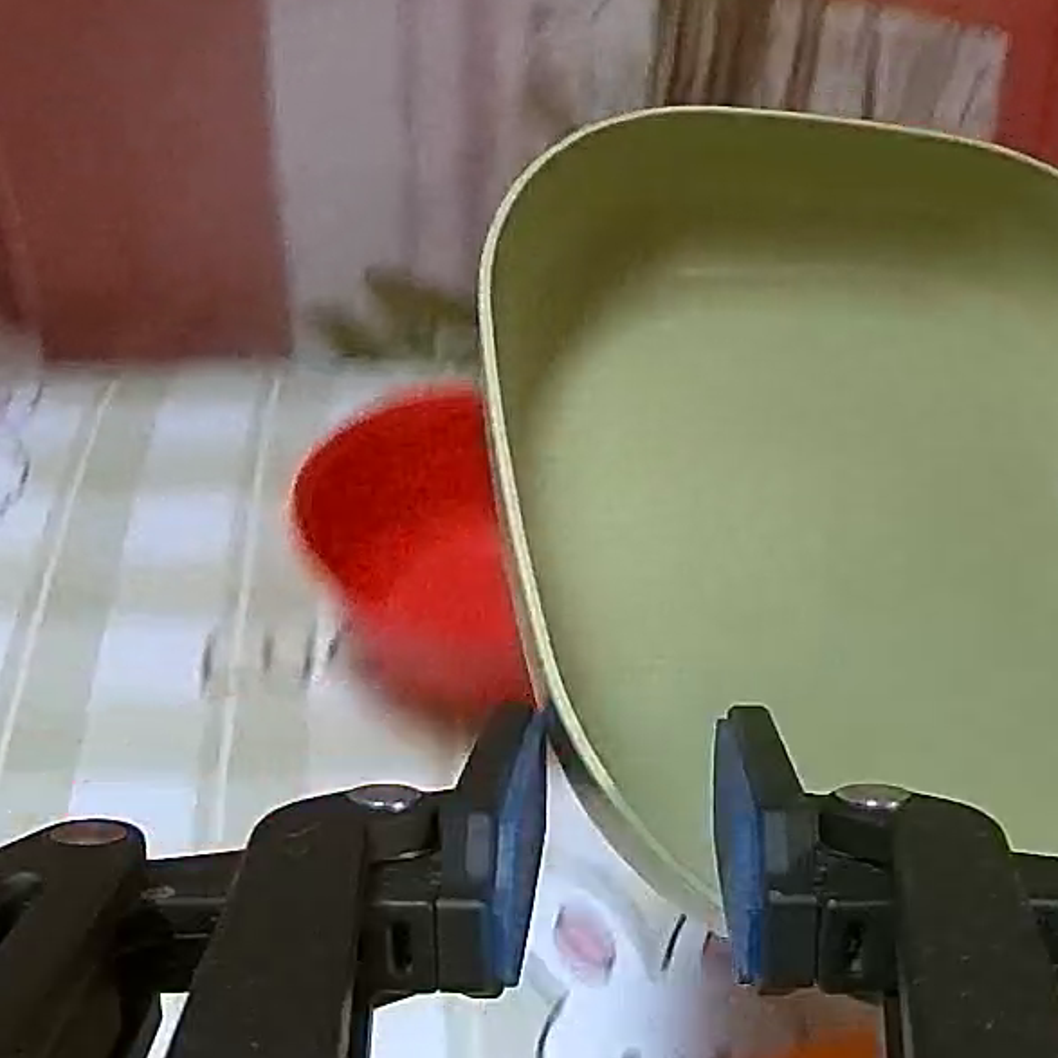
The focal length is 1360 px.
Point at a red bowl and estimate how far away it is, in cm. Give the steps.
Location: (404, 543)
Endpoints: (376, 406), (429, 719)
Size in the image = sqrt((429 - 376)^2 + (719 - 406)^2) = 317 px
Physical size ≈ 9.2 cm
Distance = focal length * physical size / size in the image = 1360 * 9.2 / 317 = 39.5 cm
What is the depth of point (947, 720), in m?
0.189
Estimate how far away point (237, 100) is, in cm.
47.0
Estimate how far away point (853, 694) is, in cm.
18.9
